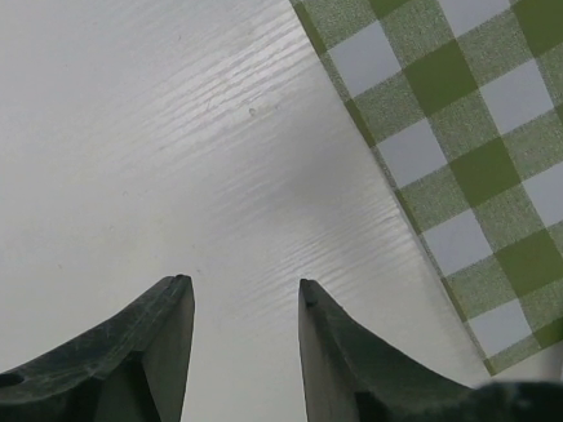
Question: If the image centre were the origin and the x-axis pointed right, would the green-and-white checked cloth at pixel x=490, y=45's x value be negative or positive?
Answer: Positive.

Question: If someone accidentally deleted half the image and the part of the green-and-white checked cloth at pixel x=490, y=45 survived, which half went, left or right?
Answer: Left.

